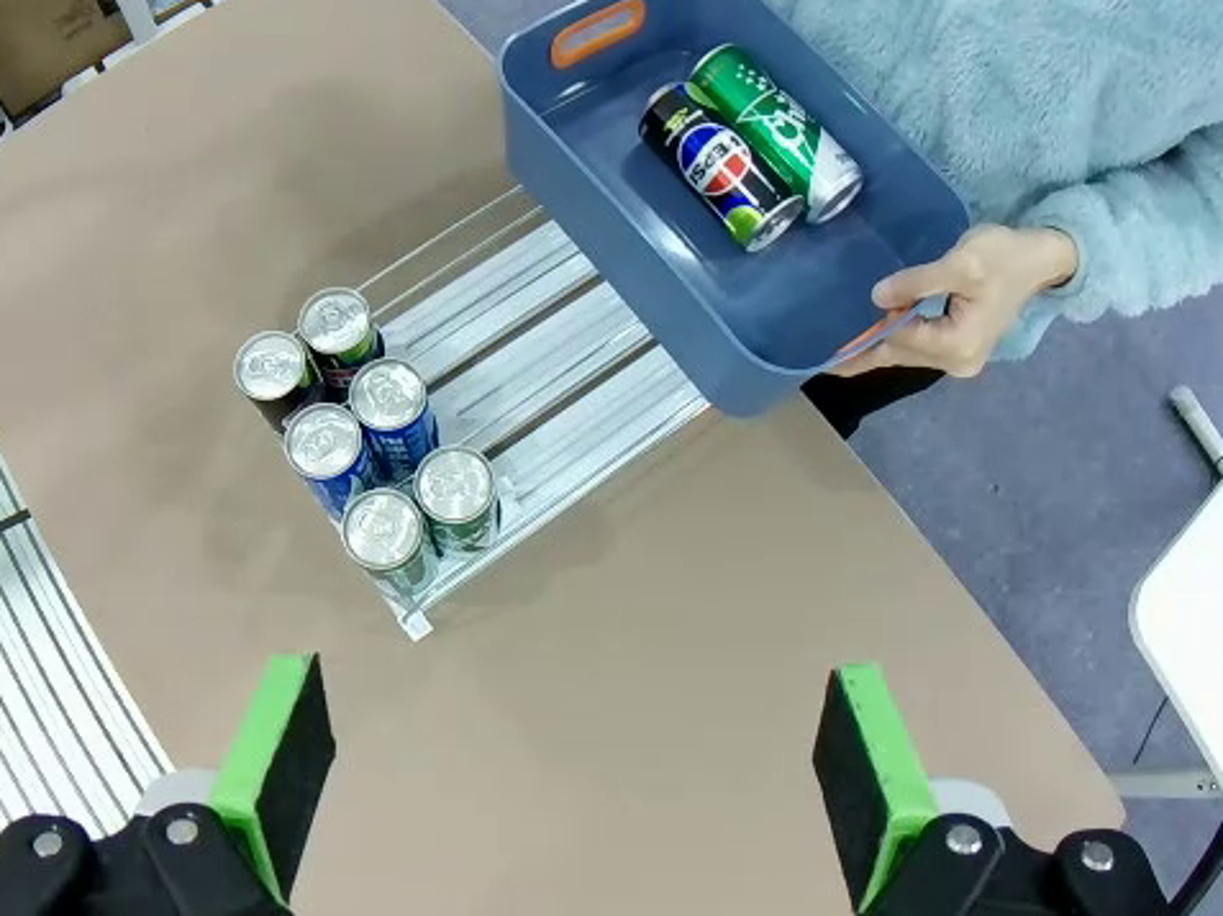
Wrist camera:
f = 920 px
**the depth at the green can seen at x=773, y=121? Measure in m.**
The camera is 0.570 metres from the green can seen at x=773, y=121.

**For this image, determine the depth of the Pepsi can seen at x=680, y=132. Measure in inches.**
It's roughly 22.4 inches from the lens.

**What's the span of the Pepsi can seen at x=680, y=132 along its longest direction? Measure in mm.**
118 millimetres.

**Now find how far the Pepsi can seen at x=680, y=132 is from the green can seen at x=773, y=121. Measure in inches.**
Roughly 2.5 inches in a straight line.

